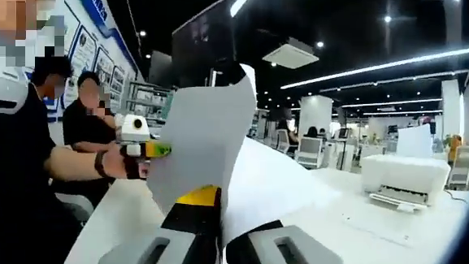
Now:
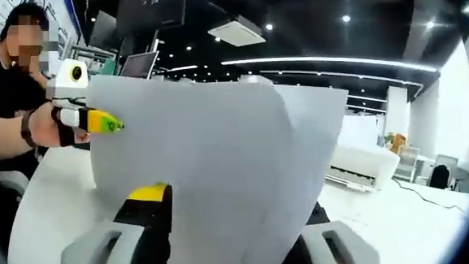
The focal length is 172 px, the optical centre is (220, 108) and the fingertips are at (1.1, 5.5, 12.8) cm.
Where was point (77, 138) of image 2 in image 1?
[141, 171]
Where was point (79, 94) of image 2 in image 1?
[141, 138]
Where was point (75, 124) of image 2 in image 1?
[137, 154]
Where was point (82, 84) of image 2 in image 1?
[143, 131]
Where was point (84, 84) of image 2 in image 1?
[145, 131]
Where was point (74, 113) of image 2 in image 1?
[136, 146]
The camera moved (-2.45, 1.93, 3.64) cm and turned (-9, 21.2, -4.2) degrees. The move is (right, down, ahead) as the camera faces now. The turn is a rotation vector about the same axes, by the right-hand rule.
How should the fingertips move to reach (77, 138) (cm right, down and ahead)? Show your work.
Same point in image 1: (141, 171)
Lens distortion: too large to triangulate
Depth by eye ≈ 21.3 cm
Right of the camera ≈ -24.4 cm
Down from the camera ≈ 5.1 cm
From the fingertips = (right, down, depth) - fingertips = (-24.4, 5.1, 21.3) - (1.1, 5.5, 12.8) = (-25.5, -0.4, 8.5) cm
If I closed now, would that point be between the fingertips? no
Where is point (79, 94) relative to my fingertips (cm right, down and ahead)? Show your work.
Same point in image 1: (141, 138)
Lens distortion: too large to triangulate
Depth by eye ≈ 20.5 cm
Right of the camera ≈ -22.7 cm
Down from the camera ≈ -2.3 cm
From the fingertips = (right, down, depth) - fingertips = (-22.7, -2.3, 20.5) - (1.1, 5.5, 12.8) = (-23.8, -7.8, 7.7) cm
If I closed now, would that point be between the fingertips? no
